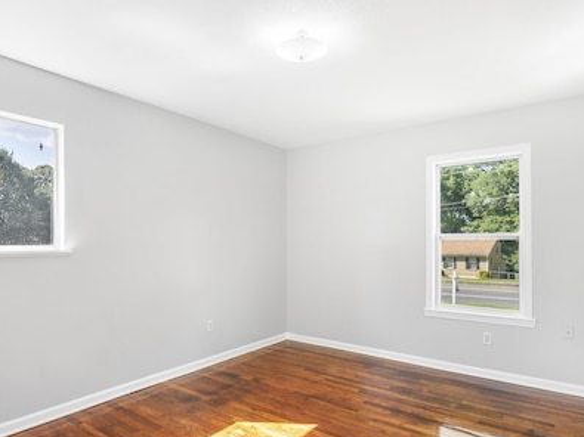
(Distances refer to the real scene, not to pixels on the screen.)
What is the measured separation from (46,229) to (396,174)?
3498 millimetres

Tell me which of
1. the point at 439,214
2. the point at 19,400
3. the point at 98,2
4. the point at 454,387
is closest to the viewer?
the point at 98,2

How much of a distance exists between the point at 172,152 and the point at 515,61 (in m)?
3.00

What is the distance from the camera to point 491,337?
3.85 m

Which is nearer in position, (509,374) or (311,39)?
(311,39)

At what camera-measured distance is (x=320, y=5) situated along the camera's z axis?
2246 mm

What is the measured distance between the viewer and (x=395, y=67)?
3000 millimetres

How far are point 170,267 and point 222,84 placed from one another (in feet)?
5.88

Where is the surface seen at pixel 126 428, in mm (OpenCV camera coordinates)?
(-1189, 1513, 2712)

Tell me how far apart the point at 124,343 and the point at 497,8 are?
3620mm

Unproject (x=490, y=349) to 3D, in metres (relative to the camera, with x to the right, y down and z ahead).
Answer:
(1.93, 1.29, 3.85)

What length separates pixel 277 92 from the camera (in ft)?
11.4

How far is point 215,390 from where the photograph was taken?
345 cm

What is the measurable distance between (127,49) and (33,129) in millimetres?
1013

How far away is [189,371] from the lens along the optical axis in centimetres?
393

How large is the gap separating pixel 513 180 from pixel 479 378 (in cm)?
196

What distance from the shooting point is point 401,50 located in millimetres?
2754

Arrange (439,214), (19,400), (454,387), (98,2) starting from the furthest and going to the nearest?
(439,214) → (454,387) → (19,400) → (98,2)

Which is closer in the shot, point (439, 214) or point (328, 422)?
point (328, 422)

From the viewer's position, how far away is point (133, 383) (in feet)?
11.2

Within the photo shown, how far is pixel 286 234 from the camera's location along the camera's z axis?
5453 millimetres

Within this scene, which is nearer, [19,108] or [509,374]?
[19,108]

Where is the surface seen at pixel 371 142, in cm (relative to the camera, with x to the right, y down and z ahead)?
(94, -89, 478)
